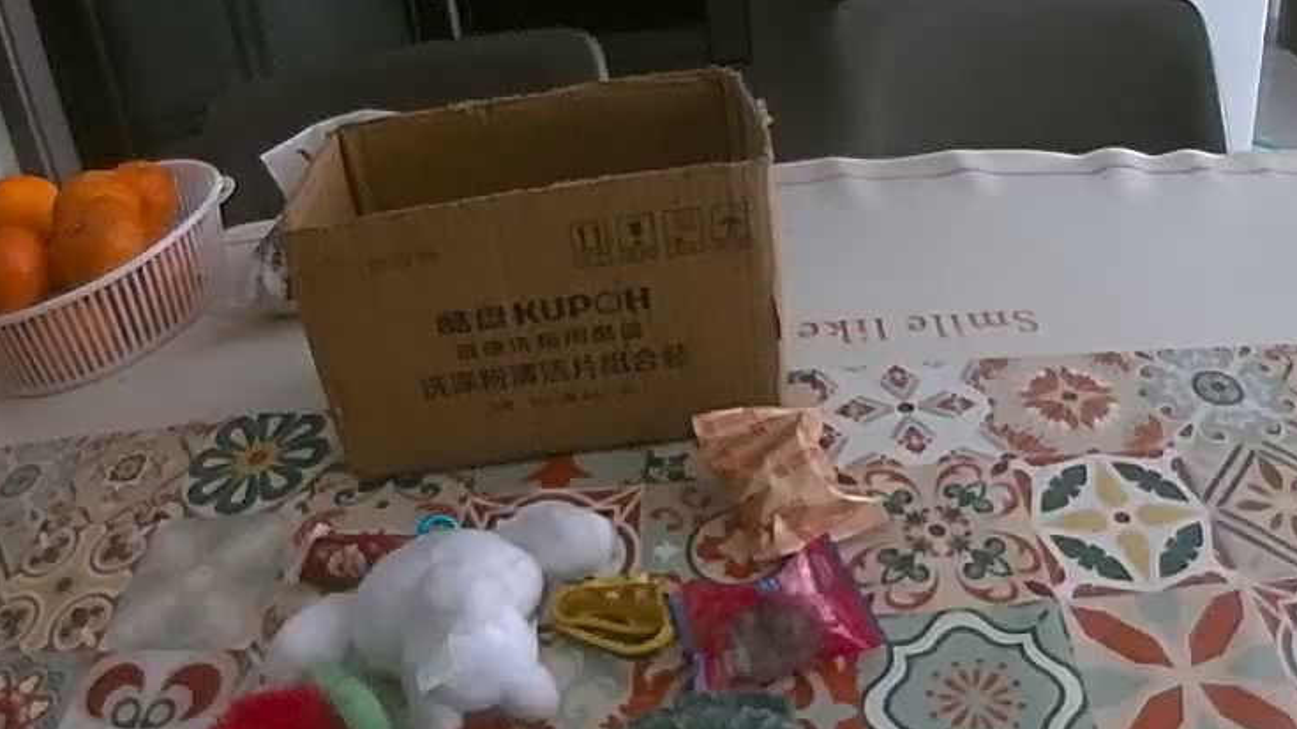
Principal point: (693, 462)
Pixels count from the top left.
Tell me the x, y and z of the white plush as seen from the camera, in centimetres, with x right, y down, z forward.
(-10.1, 4.5, 40.3)
